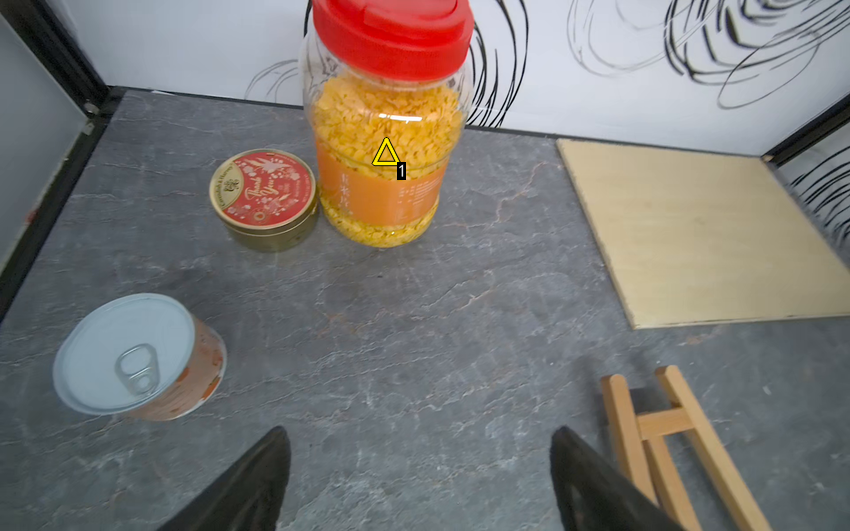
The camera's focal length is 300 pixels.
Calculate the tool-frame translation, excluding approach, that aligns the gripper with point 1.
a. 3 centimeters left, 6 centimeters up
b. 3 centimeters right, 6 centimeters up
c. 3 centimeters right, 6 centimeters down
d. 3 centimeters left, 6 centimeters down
a
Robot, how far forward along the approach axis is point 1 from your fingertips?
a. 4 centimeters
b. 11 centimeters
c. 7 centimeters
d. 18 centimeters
d
